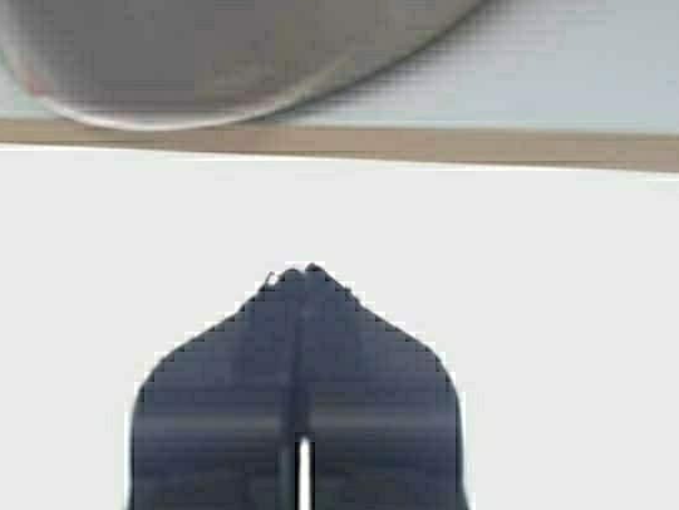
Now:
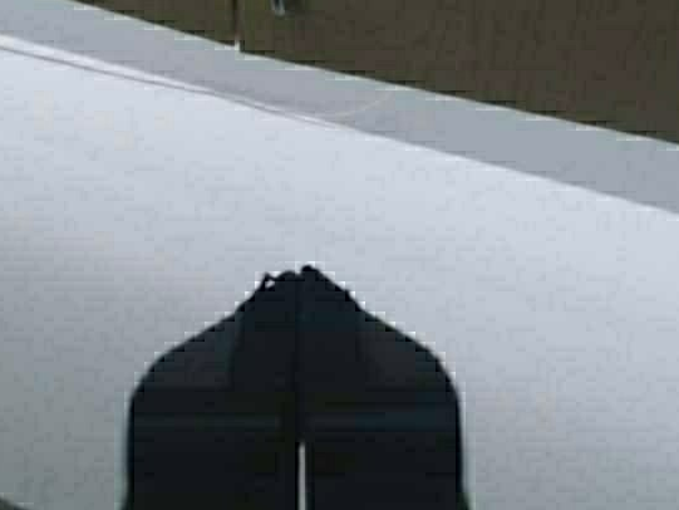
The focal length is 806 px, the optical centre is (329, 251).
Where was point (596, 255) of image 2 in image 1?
out of view
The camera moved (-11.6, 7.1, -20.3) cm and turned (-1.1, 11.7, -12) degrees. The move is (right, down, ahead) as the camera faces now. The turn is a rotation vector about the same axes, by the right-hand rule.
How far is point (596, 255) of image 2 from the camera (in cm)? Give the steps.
In image 1: out of view, so can't triangulate
Depth by eye: about 78.4 cm
